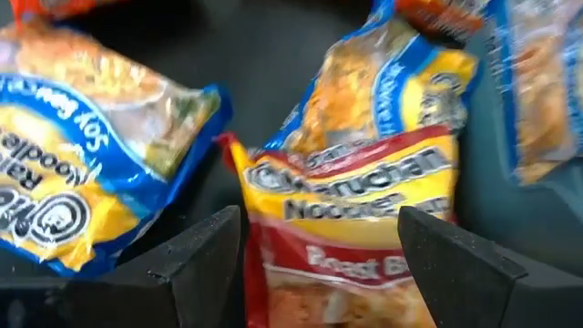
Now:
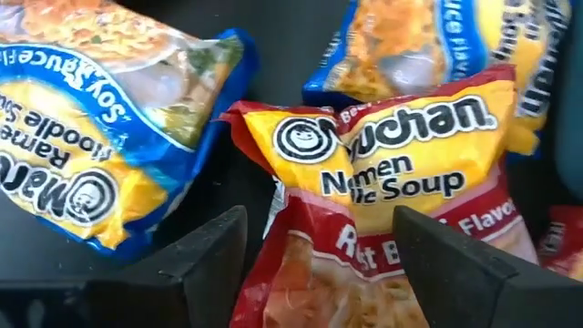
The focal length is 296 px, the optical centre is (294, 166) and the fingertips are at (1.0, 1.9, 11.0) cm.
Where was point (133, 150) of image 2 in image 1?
[110, 178]
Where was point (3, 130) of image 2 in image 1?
out of view
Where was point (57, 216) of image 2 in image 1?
[19, 236]
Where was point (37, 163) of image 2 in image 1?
[6, 184]
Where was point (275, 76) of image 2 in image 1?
[241, 131]
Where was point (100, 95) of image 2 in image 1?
[86, 126]
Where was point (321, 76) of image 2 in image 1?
[280, 138]
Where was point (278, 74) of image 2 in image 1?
[244, 129]
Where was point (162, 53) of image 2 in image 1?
[150, 97]
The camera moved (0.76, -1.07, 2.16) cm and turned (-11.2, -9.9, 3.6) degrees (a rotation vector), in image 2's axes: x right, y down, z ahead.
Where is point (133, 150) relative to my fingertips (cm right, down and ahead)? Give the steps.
Match in image 1: (110, 178)
Lens distortion: small
Without the rotation = (110, 178) rotated by (11.2, 9.9, -3.6) degrees = (173, 130)
Disparity in x = 173 - 133 = 40 px
Pixels from centre = 173 - 294 = -121 px
Depth = (focal length × move right - pixels from centre × move ahead) / disparity = (296 × 0.76 - (-121) × 2.16) / 40 = (224.96 - (-261.36)) / 40 = 486.32 / 40 = 12.2 cm
Right of the camera = (x - centre x) × depth / focal length = (133 - 294) × 12.2 / 296 = -6.6 cm
Down from the camera = (y - centre y) × depth / focal length = (150 - 166) × 12.2 / 296 = -0.7 cm
Offset = (right, down, depth) - fingertips = (-6.6, -0.7, 12.2) - (1.0, 1.9, 11.0) = (-7.6, -2.6, 1.2) cm
Between the fingers? no
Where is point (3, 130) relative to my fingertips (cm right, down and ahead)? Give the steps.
Match in image 1: out of view, so can't triangulate
Depth ≈ 12.3 cm
Right of the camera = (x - centre x) × depth / focal length = (3 - 294) × 12.3 / 296 = -12.1 cm
Down from the camera = (y - centre y) × depth / focal length = (130 - 166) × 12.3 / 296 = -1.5 cm
Offset = (right, down, depth) - fingertips = (-12.1, -1.5, 12.3) - (1.0, 1.9, 11.0) = (-13.1, -3.4, 1.3) cm
Between the fingers? no
